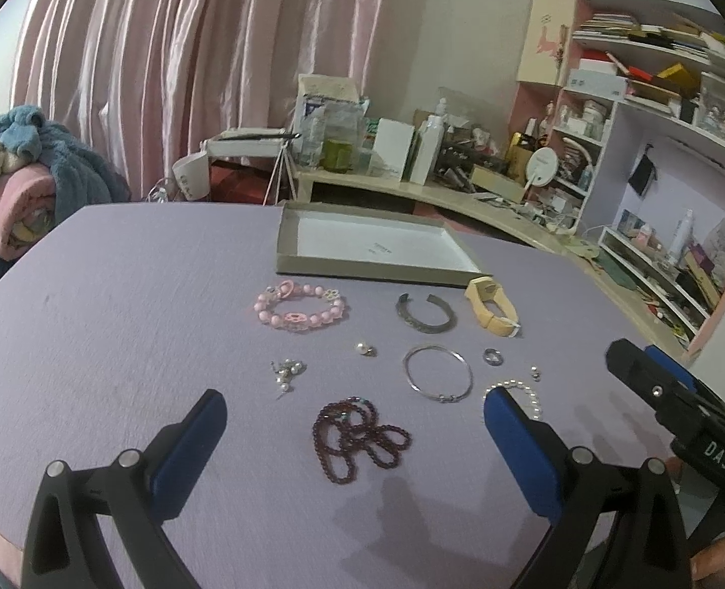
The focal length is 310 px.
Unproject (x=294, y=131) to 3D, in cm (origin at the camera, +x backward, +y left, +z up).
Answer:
(-85.4, 20.8, 50.9)

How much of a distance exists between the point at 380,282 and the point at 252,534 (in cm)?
31.1

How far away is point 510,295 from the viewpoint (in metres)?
0.44

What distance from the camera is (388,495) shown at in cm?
17.5

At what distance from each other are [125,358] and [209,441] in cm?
20.4

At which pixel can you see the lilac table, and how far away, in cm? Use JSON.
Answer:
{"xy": [107, 300], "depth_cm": 25.8}

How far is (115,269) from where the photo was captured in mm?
305

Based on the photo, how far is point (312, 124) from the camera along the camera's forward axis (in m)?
0.76

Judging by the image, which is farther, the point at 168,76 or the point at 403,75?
the point at 403,75

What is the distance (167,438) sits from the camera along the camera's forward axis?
6.9 centimetres

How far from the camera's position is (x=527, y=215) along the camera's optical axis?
38.91 inches

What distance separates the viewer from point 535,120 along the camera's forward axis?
1139mm

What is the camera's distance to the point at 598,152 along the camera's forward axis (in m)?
0.77

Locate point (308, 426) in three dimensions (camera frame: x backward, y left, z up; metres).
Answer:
(-0.210, 0.040, -0.096)

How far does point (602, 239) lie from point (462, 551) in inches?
42.51

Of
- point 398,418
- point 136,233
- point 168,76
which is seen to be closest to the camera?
point 398,418

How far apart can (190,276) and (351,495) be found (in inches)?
11.50

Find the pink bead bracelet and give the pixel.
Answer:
(301, 310)

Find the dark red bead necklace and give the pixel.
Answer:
(359, 439)

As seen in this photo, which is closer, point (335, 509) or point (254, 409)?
point (335, 509)
